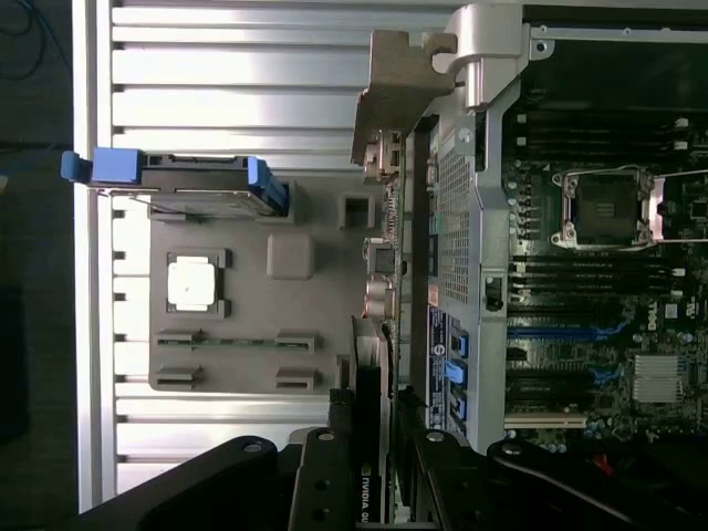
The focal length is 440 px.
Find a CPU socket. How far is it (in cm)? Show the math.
Position in the image: (605, 201)
Opposite edges: (563, 207), (649, 209)
Span in the image = √((649 - 563)² + (209 - 207)²) = 86 px
Physical span ≈ 8.0 cm
Distance = focal length · physical span / span in the image = 440 · 8.0 / 86 = 40.9 cm
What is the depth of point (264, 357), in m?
0.416
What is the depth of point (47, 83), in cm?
128.9
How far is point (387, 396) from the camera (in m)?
0.137
